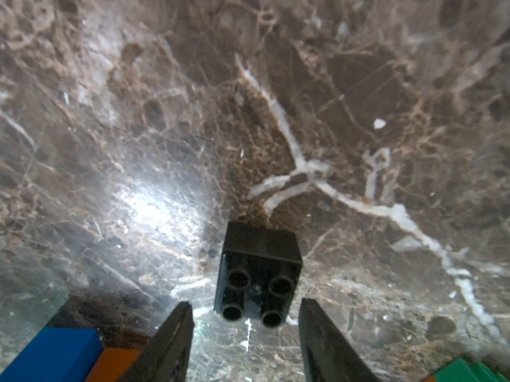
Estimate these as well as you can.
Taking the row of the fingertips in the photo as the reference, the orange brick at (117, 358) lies below it.
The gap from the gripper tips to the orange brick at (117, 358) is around 4 in.
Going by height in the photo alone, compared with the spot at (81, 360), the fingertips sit higher.
